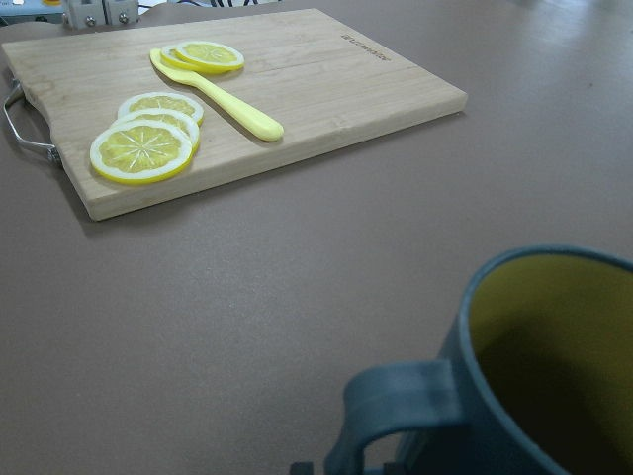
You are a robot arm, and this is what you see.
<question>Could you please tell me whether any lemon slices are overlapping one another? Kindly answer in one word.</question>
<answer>Yes</answer>
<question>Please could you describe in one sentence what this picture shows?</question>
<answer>A blue-grey mug with a yellowish inside stands in the near right corner of a brown table, with a wooden cutting board holding lemon slices and a pale yellow utensil behind it.</answer>
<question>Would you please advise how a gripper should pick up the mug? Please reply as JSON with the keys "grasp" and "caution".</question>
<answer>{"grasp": "Close the fingers around the handle, or pinch the wall at the rim.", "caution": "Keep it upright while lifting and avoid knocking it over on the approach."}</answer>
<question>The cup at (535, 397) and the spot at (388, 425): which is further from the camera?</question>
<answer>cup at (535, 397)</answer>
